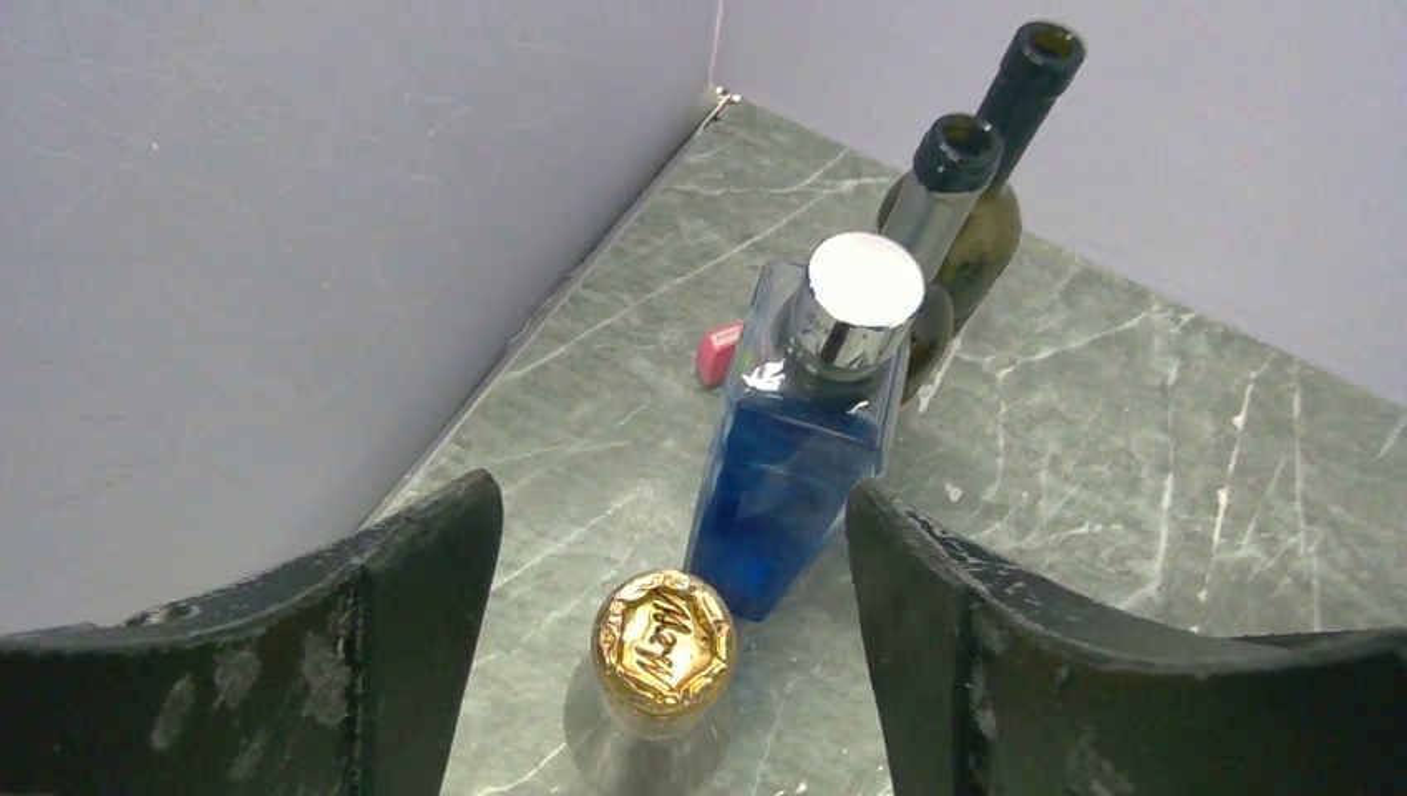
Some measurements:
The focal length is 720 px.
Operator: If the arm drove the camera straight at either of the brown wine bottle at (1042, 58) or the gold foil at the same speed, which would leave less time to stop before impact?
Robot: the gold foil
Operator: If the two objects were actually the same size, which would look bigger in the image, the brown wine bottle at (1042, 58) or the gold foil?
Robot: the gold foil
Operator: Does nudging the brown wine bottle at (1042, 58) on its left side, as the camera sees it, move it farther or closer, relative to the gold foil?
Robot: farther
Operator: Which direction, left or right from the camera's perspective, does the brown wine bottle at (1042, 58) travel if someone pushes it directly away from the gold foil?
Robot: right
